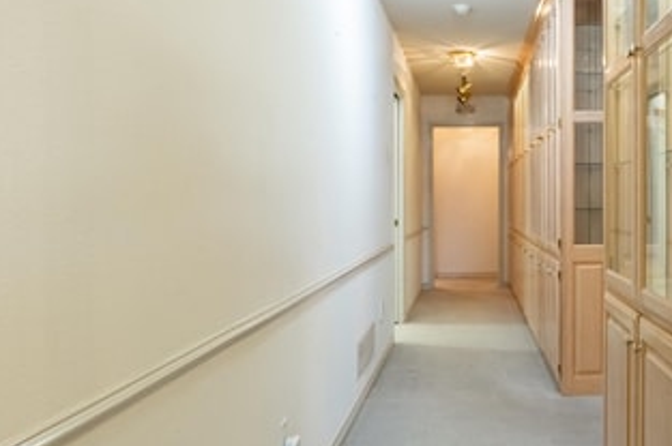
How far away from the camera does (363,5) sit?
366 centimetres

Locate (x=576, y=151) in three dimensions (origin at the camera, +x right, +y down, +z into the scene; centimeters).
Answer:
(155, -46, 374)

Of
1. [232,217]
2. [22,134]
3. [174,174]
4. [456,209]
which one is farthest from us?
[456,209]

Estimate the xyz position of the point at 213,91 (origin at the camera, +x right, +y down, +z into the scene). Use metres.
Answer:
(-0.30, -0.34, 1.60)

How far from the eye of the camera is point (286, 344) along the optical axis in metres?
2.28

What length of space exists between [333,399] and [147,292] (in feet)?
6.06

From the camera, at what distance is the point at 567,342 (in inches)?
149

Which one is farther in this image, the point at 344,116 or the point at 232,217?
the point at 344,116

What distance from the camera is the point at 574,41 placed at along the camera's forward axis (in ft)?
11.9

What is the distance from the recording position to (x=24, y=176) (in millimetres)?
978

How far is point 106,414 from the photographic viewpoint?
122cm

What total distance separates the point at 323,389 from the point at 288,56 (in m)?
1.45

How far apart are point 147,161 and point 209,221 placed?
1.05 feet

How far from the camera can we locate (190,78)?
58.0 inches

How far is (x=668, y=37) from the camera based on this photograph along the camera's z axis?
5.19 feet

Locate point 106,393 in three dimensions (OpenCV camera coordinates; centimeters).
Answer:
(-39, 29, 121)

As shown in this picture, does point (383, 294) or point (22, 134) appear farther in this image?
point (383, 294)

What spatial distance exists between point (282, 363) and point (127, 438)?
3.12ft

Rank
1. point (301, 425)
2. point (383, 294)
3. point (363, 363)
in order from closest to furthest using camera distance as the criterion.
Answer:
point (301, 425) → point (363, 363) → point (383, 294)

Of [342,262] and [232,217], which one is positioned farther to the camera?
[342,262]

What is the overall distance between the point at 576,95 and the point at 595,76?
0.63 ft

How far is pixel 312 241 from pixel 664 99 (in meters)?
1.46

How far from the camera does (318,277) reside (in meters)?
2.69
